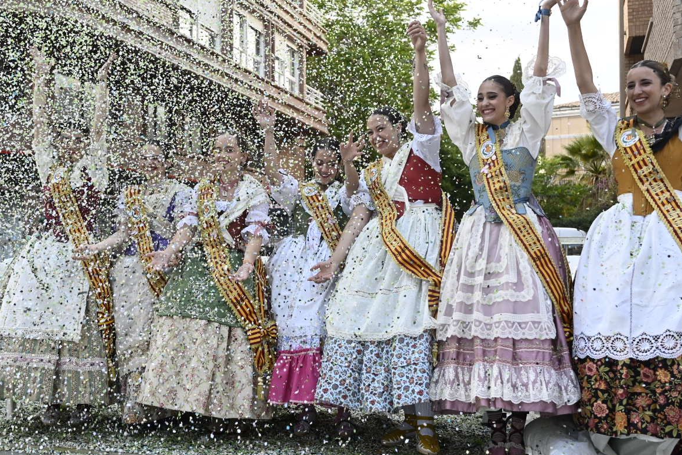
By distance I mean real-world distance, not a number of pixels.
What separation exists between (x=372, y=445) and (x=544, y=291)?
131 centimetres

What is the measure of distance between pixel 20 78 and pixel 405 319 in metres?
10.2

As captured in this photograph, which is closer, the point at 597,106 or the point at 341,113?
the point at 597,106

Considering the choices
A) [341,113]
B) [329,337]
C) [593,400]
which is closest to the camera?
[593,400]

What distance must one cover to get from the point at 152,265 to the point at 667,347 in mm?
2718

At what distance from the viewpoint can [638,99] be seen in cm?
363

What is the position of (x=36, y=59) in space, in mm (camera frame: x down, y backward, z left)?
(-1279, -5719, 2318)

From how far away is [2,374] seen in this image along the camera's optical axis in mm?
4290

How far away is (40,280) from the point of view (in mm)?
4477

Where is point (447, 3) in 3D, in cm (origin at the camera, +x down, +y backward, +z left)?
(-583, -2009, -278)

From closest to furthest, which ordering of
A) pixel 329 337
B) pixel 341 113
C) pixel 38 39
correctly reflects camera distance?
pixel 329 337
pixel 341 113
pixel 38 39

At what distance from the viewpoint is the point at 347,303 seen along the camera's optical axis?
3.98 metres

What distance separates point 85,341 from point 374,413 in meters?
1.85

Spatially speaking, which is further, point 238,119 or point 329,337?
point 238,119

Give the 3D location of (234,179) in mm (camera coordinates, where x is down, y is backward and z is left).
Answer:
(-288, -4544, 635)

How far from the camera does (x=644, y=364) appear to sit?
3272 millimetres

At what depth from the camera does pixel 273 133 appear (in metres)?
4.87

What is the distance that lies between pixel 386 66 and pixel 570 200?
23411 millimetres

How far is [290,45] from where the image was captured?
933 cm

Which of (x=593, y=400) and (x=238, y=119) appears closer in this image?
(x=593, y=400)

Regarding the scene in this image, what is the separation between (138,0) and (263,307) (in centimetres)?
857

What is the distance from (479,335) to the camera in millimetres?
3598

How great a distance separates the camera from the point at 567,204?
1158 inches
